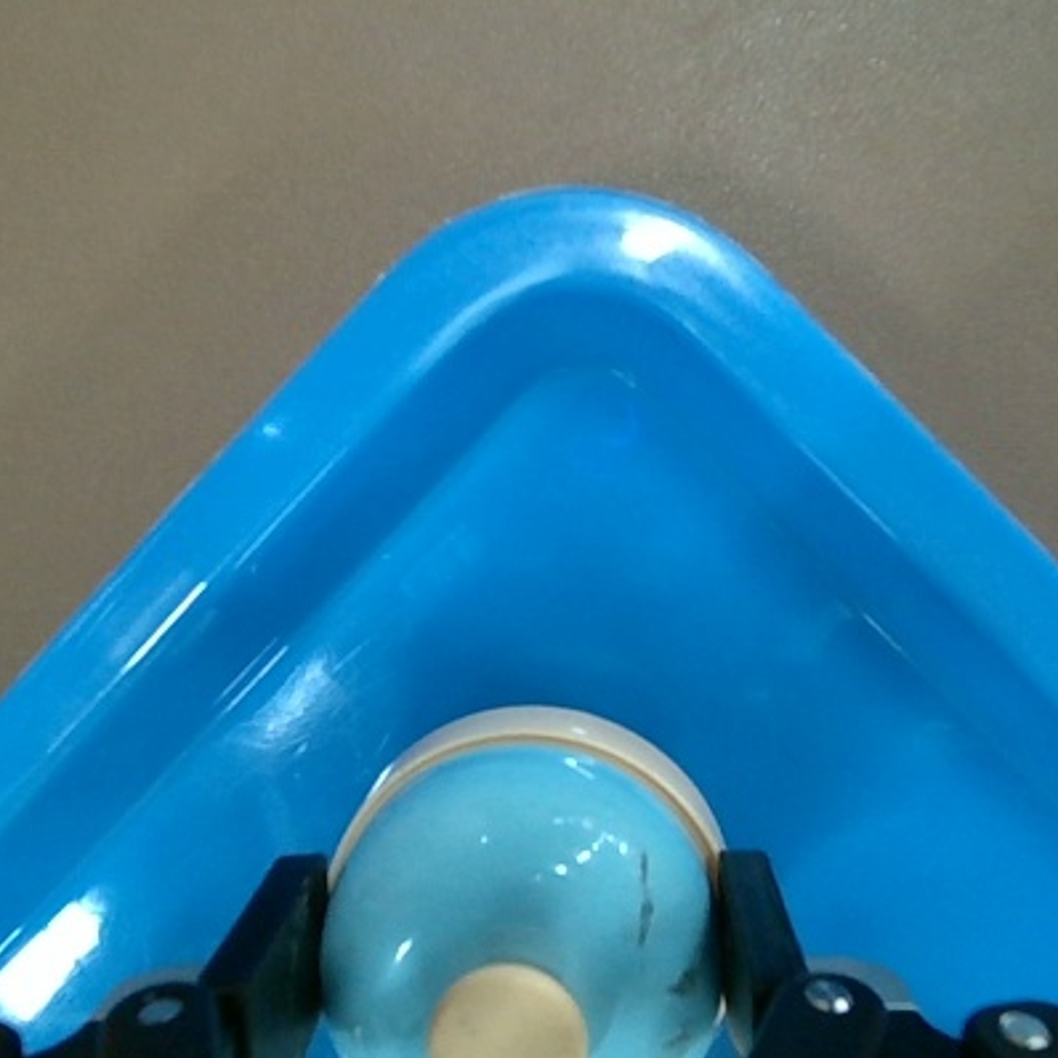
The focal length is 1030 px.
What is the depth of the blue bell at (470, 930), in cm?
13.5
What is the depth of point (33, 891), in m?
0.178
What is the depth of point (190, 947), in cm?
18.8
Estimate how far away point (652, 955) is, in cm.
13.1
